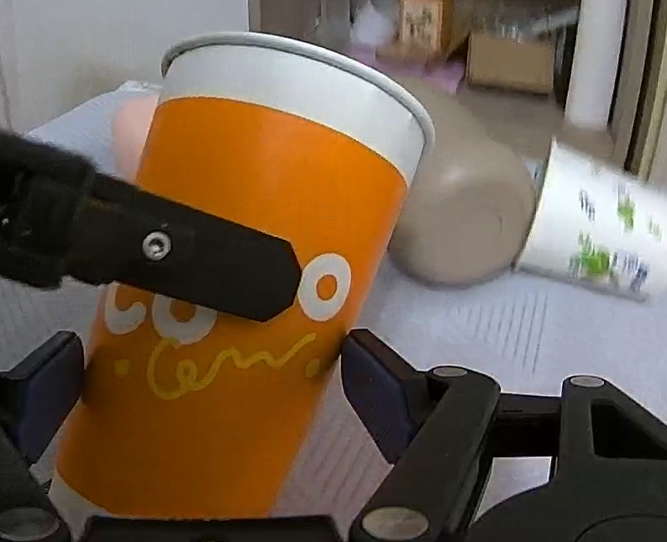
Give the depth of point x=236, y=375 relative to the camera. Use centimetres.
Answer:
It's about 12.9cm away.
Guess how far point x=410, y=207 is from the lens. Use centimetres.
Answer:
That's 28.3cm.
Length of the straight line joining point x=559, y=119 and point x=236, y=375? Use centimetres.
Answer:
Roughly 71.9cm.
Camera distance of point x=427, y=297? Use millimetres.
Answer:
Around 296mm.
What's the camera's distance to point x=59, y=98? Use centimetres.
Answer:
Around 139.5cm.
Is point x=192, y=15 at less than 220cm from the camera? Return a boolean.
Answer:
true
